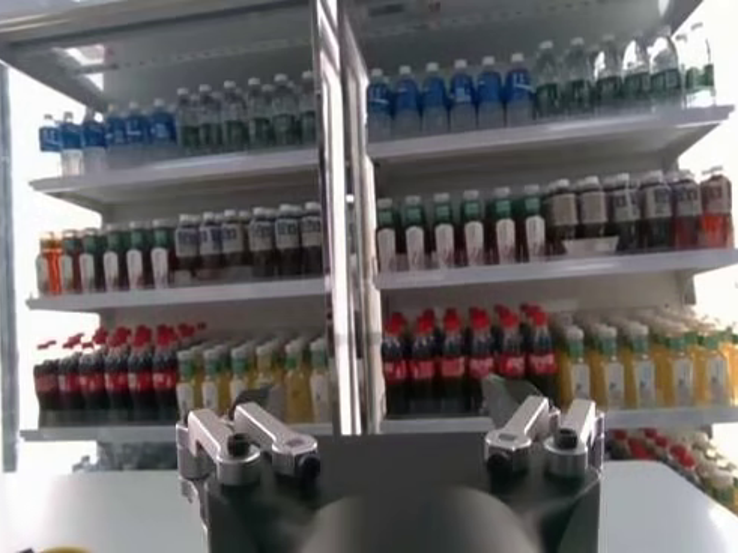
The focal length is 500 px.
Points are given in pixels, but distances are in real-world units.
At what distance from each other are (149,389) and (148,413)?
0.215 feet

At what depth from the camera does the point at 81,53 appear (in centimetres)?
166.5

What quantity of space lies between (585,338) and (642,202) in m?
0.36

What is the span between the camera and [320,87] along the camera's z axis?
3.802ft

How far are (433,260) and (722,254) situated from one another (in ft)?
2.18

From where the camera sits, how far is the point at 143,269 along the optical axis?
1.39m

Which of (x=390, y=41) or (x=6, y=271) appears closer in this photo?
(x=390, y=41)

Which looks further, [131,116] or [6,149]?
[6,149]

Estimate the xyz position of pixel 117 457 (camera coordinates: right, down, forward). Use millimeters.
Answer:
(-754, 543, 1489)

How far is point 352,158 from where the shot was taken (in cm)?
121.5

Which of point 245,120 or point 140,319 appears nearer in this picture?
point 245,120

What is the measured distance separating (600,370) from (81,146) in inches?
60.71

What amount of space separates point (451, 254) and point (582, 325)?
37.3 centimetres

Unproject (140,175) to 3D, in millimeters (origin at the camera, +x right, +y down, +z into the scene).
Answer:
(-642, -285, 1405)

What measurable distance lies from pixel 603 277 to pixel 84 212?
1.89 meters

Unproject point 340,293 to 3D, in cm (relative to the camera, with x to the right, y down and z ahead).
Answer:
(-6.5, 3.9, 114.2)

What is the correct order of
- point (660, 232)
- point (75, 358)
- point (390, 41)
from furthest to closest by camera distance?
point (390, 41), point (75, 358), point (660, 232)

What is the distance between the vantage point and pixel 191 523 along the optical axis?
0.57 meters

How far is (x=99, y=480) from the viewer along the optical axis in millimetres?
733

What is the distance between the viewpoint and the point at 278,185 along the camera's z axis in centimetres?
154.3

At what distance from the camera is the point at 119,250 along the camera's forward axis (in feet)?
4.60

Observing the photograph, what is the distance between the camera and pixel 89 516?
24.13 inches

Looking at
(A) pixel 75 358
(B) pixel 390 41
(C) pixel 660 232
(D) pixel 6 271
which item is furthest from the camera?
(D) pixel 6 271
